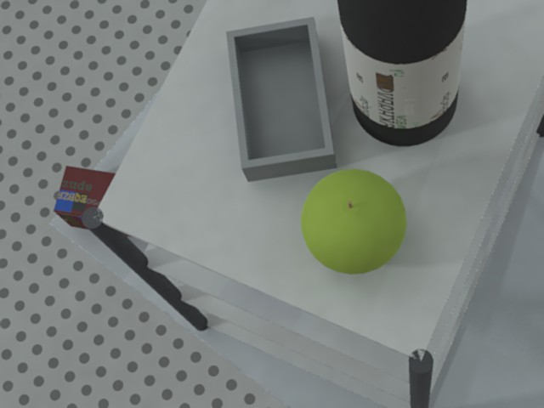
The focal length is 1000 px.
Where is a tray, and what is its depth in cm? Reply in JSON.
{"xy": [280, 99], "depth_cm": 85.4}
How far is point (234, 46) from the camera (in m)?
0.842
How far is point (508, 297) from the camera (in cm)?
123.7
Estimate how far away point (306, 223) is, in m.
0.759
